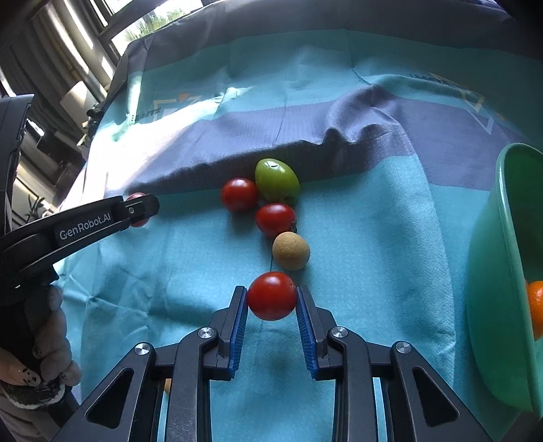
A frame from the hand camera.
Taking depth into account, the green oval fruit @ 277,180 and the tan round fruit @ 291,251 are 0.058 m apart.
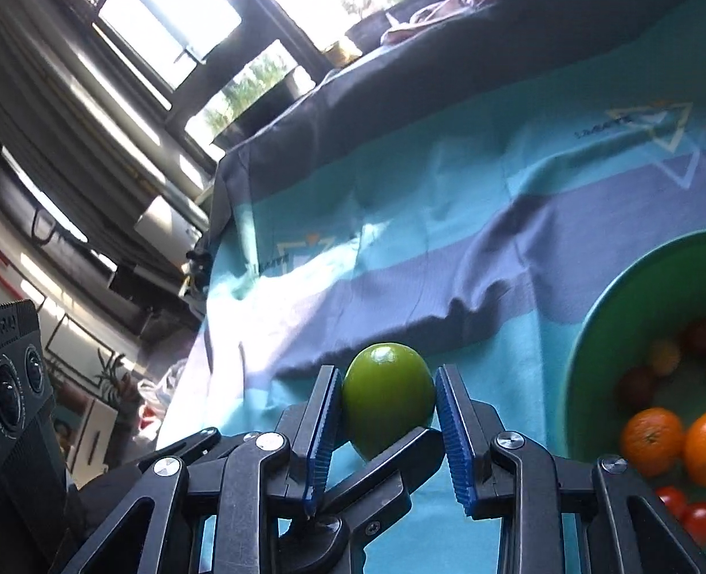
Taking depth into account, the spot at pixel 531,456 and the spot at pixel 223,136 are 1.621 m apart.
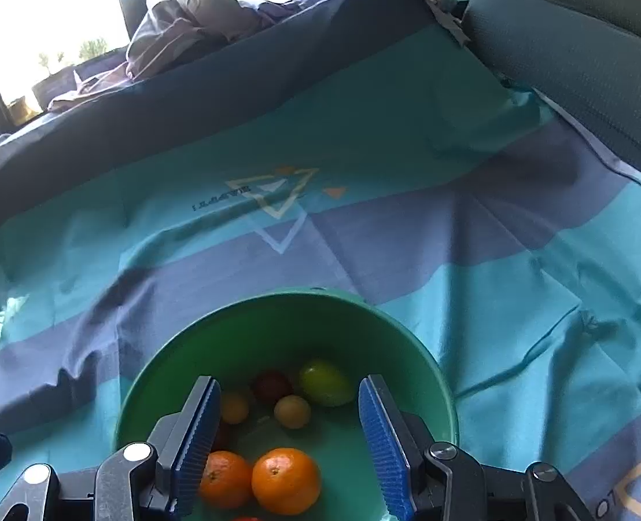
Taking depth into account, the striped cloth @ 496,253 and the spot at pixel 476,154 are 0.181 m apart.
